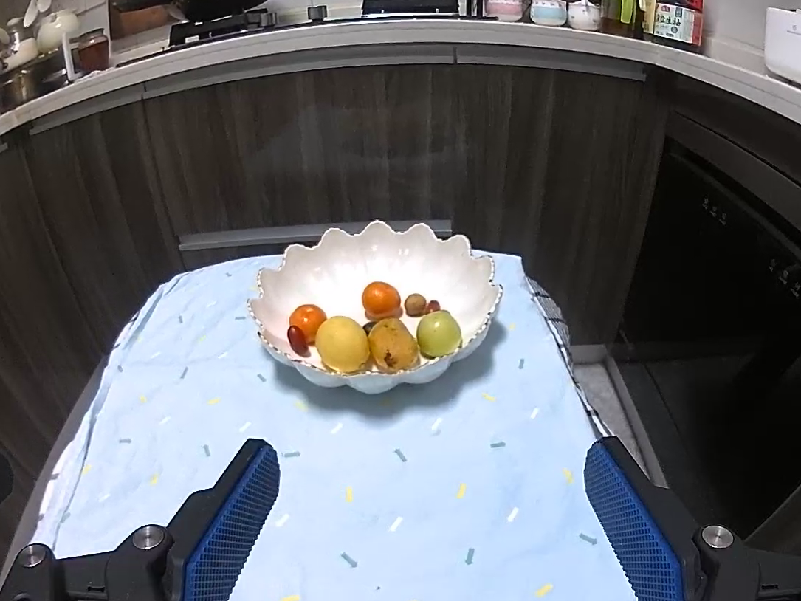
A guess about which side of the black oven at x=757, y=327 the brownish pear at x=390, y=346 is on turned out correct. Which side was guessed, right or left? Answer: left
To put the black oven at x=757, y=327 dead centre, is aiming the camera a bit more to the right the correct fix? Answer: yes
